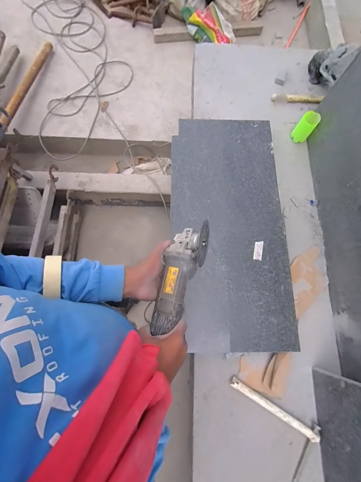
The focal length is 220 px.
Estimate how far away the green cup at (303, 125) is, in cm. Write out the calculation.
Edges: (316, 112), (293, 143)
True span ≈ 13.7 cm
Apparent span = sqrt((316 - 293)^2 + (143 - 112)^2) = 39 px
Distance = focal length * true span / apparent span = 220 * 13.7 / 39 = 77.3 cm
